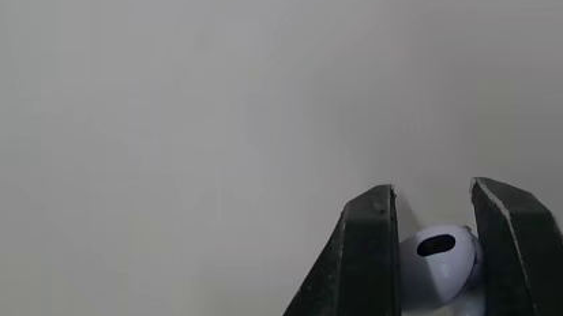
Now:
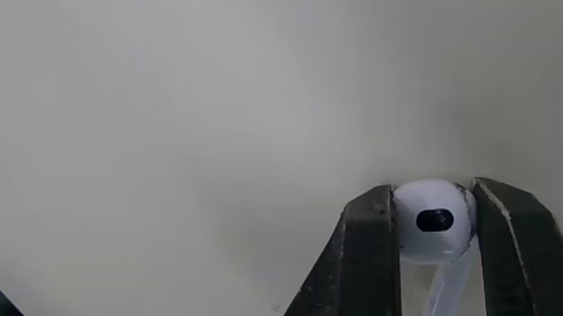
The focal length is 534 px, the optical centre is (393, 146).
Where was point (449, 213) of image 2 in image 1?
moved
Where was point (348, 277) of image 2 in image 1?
on the gripper
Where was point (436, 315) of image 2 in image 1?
moved
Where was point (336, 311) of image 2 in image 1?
on the gripper
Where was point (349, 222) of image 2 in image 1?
on the gripper
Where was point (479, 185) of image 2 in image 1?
on the gripper
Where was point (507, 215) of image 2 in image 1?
on the gripper
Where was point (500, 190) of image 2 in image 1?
on the gripper
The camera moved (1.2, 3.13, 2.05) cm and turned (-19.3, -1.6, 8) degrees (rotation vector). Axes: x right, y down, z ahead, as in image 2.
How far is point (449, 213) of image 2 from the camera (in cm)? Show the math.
Match in image 1: it moved, so can't triangulate
Depth by eye ≈ 9.5 cm
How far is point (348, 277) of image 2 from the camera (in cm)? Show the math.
Match in image 1: it moves with the camera, so can't triangulate
Depth by eye ≈ 7.0 cm
